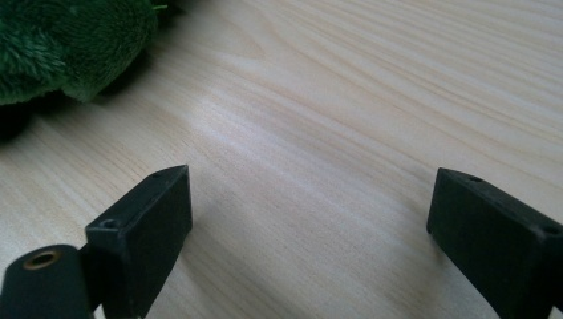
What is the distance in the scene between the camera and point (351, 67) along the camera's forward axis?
13.9 centimetres

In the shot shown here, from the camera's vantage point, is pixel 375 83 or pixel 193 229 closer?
pixel 193 229

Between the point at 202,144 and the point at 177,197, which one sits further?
the point at 202,144

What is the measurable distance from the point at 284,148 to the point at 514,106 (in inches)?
4.10

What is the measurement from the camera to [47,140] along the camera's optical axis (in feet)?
0.392

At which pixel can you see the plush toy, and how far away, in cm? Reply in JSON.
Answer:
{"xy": [60, 45], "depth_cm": 9.9}

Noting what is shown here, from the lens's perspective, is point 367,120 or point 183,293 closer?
point 183,293

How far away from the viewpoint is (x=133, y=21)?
0.116 meters

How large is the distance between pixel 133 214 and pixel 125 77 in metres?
0.101

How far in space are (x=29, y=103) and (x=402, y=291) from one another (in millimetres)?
171

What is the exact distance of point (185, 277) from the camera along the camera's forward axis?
0.094 m

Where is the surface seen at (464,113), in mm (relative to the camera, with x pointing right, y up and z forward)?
(80, 20, 125)

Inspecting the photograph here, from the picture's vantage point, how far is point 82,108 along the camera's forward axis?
127 mm

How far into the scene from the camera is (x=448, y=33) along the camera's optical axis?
0.151 metres

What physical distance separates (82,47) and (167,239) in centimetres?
8.1

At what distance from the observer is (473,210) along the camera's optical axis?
69 mm

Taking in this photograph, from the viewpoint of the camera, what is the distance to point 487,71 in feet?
0.451

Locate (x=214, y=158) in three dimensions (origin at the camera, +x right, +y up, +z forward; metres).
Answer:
(-0.027, 0.000, 0.115)
